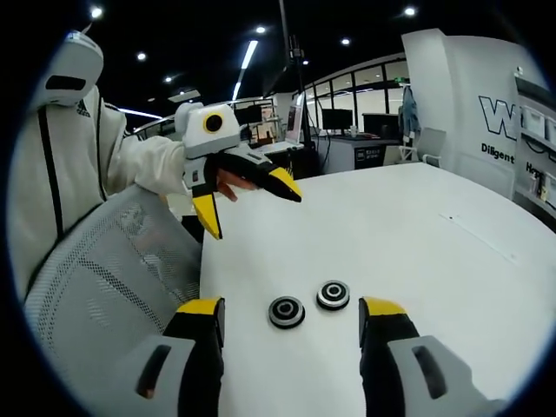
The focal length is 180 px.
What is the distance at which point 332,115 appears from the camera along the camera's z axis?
8.061ft

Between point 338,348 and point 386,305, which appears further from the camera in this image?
point 338,348

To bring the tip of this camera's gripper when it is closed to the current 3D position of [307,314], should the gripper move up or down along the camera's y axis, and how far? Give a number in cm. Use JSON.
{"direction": "down", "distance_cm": 6.6}

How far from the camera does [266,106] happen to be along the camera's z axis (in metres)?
5.073

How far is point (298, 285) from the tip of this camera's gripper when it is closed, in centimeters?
13.5

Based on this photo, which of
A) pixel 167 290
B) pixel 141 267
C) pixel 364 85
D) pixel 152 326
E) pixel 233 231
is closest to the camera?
pixel 152 326

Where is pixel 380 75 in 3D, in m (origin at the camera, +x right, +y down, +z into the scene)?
(2.003, -2.925, 2.695)

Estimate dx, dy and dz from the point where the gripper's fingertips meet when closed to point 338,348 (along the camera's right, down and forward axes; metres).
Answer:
(0.053, 0.088, 0.031)

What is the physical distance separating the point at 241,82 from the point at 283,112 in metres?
1.767

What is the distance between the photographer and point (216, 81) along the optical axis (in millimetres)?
3671

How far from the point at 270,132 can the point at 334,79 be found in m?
2.431

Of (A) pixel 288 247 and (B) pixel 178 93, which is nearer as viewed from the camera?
(A) pixel 288 247

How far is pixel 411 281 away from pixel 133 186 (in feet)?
1.628

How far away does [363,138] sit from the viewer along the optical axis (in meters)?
2.020

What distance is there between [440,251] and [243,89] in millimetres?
5998

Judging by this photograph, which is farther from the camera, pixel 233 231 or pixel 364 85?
pixel 364 85

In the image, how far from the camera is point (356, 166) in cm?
213.5

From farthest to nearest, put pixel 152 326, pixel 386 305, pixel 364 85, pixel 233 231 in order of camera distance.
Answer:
pixel 364 85 → pixel 233 231 → pixel 152 326 → pixel 386 305

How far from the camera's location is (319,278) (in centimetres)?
25.9

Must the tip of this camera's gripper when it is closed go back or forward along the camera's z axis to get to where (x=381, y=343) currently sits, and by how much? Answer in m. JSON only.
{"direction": "back", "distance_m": 0.070}

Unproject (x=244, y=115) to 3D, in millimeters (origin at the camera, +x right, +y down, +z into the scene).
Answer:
(-875, -2027, 3398)

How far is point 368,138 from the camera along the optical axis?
6.656 ft

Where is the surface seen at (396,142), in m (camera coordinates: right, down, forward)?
(1.473, -0.950, 2.015)

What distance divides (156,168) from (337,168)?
94.86 inches

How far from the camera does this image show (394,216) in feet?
1.264

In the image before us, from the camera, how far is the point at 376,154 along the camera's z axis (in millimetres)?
2107

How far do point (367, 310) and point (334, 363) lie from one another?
0.398 feet
